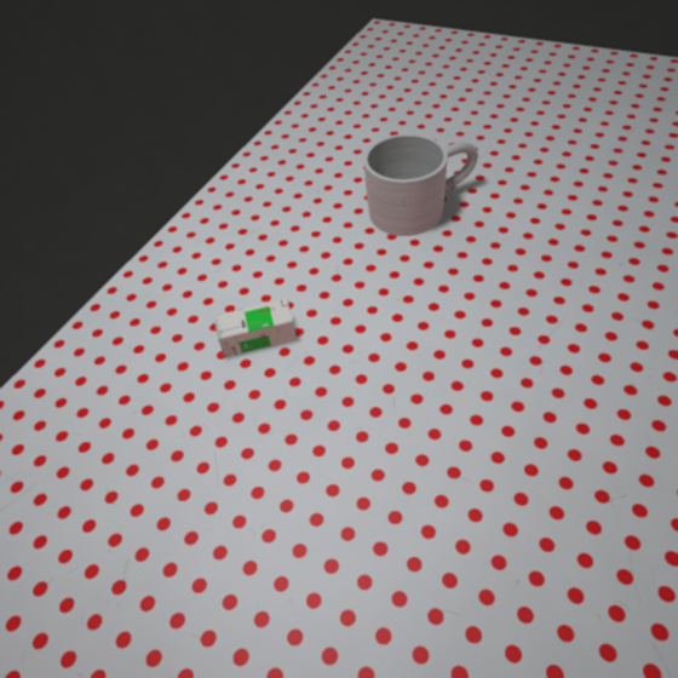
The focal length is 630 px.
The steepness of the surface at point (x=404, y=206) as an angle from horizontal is 88°.
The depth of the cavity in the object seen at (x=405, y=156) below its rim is 5.9cm.
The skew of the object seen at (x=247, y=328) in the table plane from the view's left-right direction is 14°.
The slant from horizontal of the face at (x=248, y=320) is 0°.
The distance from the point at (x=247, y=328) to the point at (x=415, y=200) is 19.1cm.
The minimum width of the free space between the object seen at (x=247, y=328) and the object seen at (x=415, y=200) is 13.2cm.
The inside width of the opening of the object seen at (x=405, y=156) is 6.8cm.
